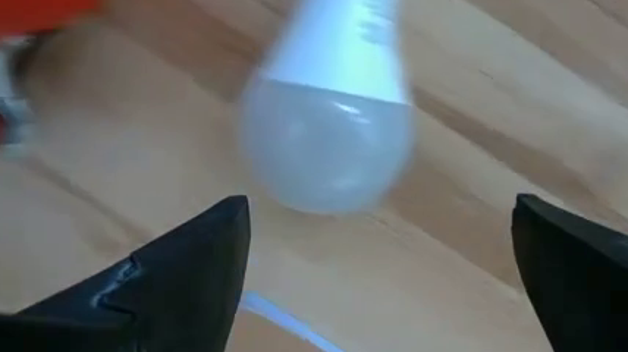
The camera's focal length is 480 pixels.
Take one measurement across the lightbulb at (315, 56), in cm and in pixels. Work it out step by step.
Physical size ≈ 4.6 cm
Edge pixels: (262, 62), (398, 48)
Apparent size = sqrt((398 - 262)^2 + (62 - 48)^2) = 137 px
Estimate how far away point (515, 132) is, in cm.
18.9
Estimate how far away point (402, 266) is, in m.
0.215
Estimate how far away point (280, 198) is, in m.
0.163
